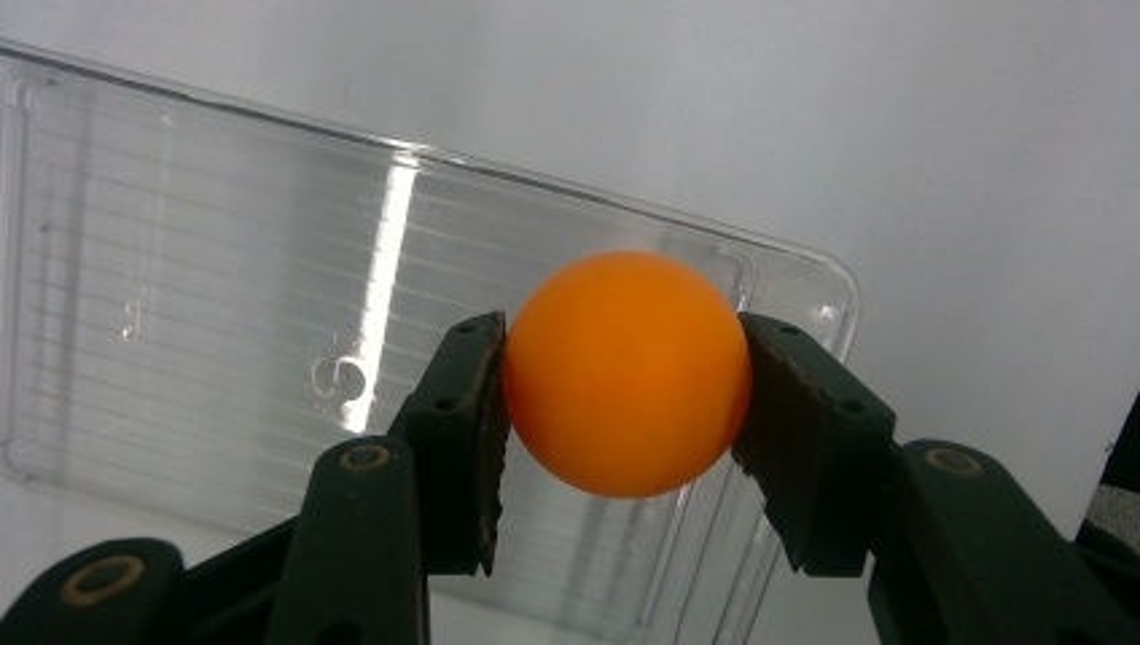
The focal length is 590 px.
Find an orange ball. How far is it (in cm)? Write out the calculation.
Location: (627, 366)
Endpoints: (504, 373), (748, 373)
Size in the image = 748 - 504 = 244 px
Real size ≈ 3.4 cm
Distance from the camera = focal length * real size / size in the image = 590 * 3.4 / 244 = 8.2 cm
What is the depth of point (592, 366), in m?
0.076
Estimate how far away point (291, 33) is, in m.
0.188
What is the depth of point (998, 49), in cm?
17.1
